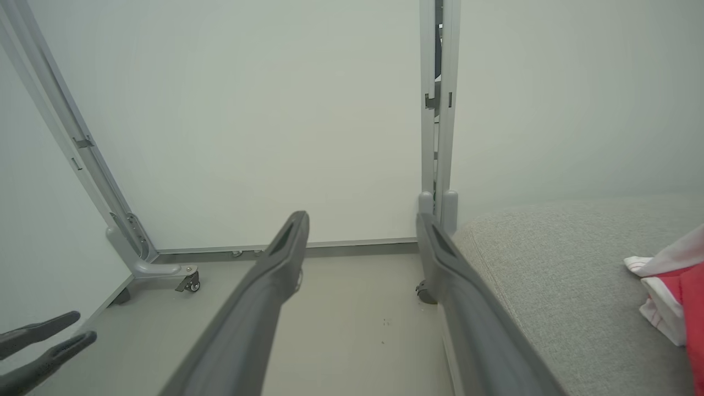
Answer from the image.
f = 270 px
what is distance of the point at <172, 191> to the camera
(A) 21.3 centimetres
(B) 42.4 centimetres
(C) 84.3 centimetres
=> (C) 84.3 centimetres
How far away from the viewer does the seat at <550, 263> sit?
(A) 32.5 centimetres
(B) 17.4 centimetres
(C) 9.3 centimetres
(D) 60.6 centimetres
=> (A) 32.5 centimetres
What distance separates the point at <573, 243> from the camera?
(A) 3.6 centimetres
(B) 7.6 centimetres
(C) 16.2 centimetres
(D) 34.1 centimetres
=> (D) 34.1 centimetres
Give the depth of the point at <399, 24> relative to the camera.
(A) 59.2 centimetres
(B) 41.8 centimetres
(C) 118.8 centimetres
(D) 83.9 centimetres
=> (A) 59.2 centimetres
